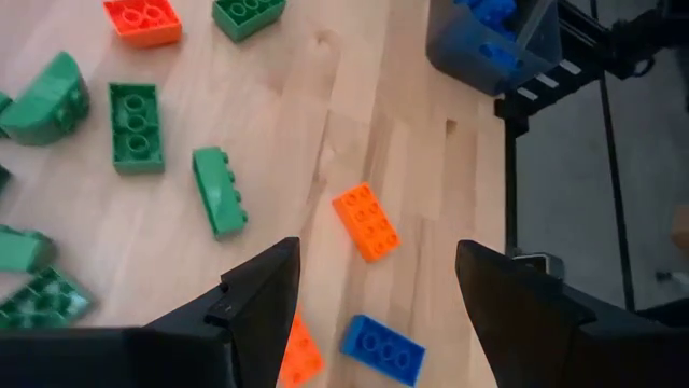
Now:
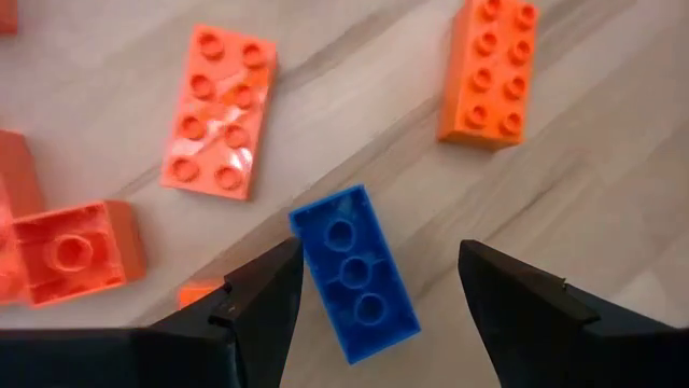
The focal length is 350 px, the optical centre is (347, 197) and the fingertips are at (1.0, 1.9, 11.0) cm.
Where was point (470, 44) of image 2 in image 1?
[354, 219]
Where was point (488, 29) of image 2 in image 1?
[355, 208]
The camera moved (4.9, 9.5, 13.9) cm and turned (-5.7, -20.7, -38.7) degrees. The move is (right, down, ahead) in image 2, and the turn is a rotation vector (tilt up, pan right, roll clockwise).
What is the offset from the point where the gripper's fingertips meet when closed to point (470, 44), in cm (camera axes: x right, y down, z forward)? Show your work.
In image 1: (354, 219)
Lens distortion: small
With the camera's turn undone = (354, 219) rotated by (5.7, 20.7, 38.7) degrees = (472, 230)
Shift in y = 230 − 44 = 186 px
Pixels from centre = 230 − 197 = 33 px
Depth = (focal length × move down − pixels from centre × move ahead) ÷ shift = (350 × 9.5 − 33 × 13.9) ÷ 186 = (3325 − 458.7) ÷ 186 = 2866.3 ÷ 186 = 15.4 cm
Right of the camera = (x − centre x) × depth ÷ focal length = (470 − 347) × 15.4 ÷ 350 = 5.4 cm
Down from the camera = (y − centre y) × depth ÷ focal length = (44 − 197) × 15.4 ÷ 350 = -6.7 cm
From the fingertips = (right, down, depth) − fingertips = (5.4, -6.7, 15.4) − (1.0, 1.9, 11.0) = (4.4, -8.6, 4.4) cm
Would closing now pinch that exact spot? no
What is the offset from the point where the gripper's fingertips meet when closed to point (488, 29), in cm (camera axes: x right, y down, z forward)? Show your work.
In image 1: (355, 208)
Lens distortion: small
With the camera's turn undone = (355, 208) rotated by (5.7, 20.7, 38.7) degrees = (481, 221)
Shift in y = 221 − 29 = 192 px
Pixels from centre = 221 − 197 = 24 px
Depth = (focal length × move down − pixels from centre × move ahead) ÷ shift = (350 × 9.5 − 24 × 13.9) ÷ 192 = (3325 − 333.6) ÷ 192 = 2991.4 ÷ 192 = 15.6 cm
Right of the camera = (x − centre x) × depth ÷ focal length = (488 − 347) × 15.6 ÷ 350 = 6.3 cm
Down from the camera = (y − centre y) × depth ÷ focal length = (29 − 197) × 15.6 ÷ 350 = -7.5 cm
From the fingertips = (right, down, depth) − fingertips = (6.3, -7.5, 15.6) − (1.0, 1.9, 11.0) = (5.3, -9.4, 4.6) cm
Would closing now pinch that exact spot? no
